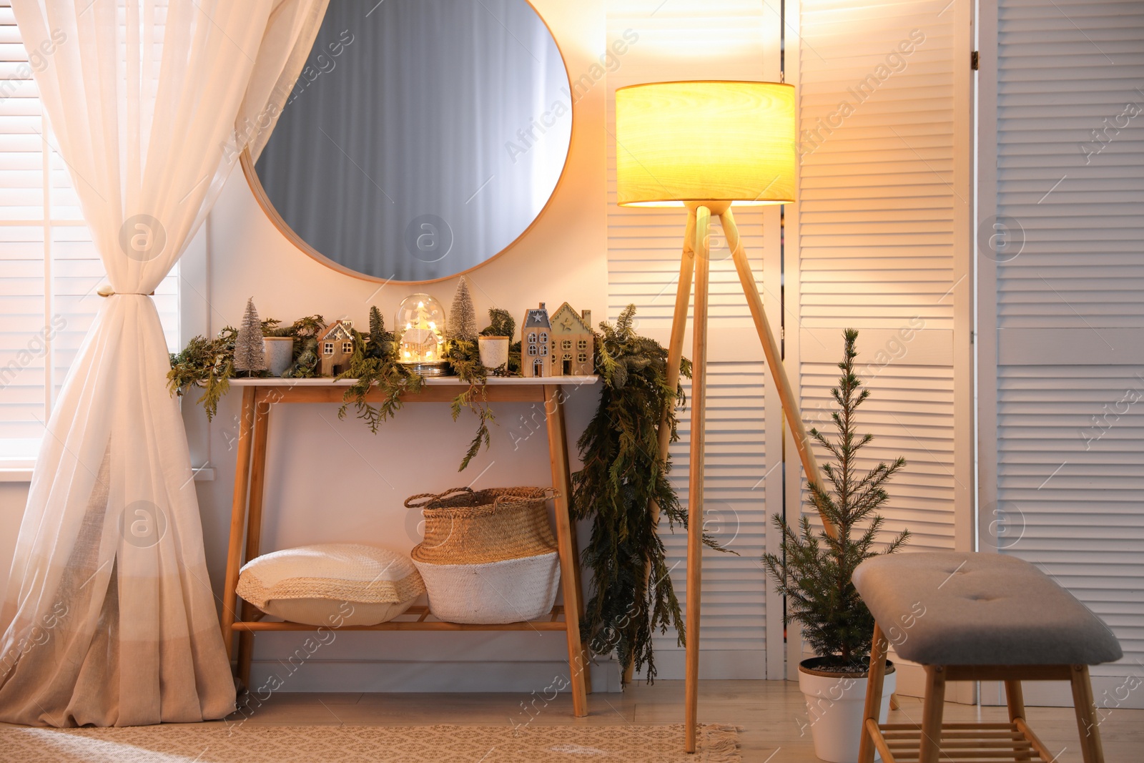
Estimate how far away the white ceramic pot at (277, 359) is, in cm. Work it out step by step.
Endpoints: (277, 337), (278, 377)
Real span ≈ 10.4 cm
Span in the image = √((278 − 277)² + (377 − 337)²) = 40 px
Focal length ≈ 880 px
Distance = focal length × real span / span in the image = 880 × 10.4 / 40 = 228.8 cm
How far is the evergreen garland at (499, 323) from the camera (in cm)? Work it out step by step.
Endpoints: (481, 331), (513, 336)
Real span ≈ 8.8 cm
Span in the image = √((513 − 481)² + (336 − 331)²) = 32 px
Distance = focal length × real span / span in the image = 880 × 8.8 / 32 = 242.0 cm
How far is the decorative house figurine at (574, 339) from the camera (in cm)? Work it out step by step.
Endpoints: (565, 302), (567, 375)
Real span ≈ 18.6 cm
Span in the image = √((567 − 565)² + (375 − 302)²) = 73 px
Distance = focal length × real span / span in the image = 880 × 18.6 / 73 = 224.2 cm
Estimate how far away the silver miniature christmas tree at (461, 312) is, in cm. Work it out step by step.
Endpoints: (461, 276), (471, 341)
Real span ≈ 17.5 cm
Span in the image = √((471 − 461)² + (341 − 276)²) = 66 px
Distance = focal length × real span / span in the image = 880 × 17.5 / 66 = 233.3 cm
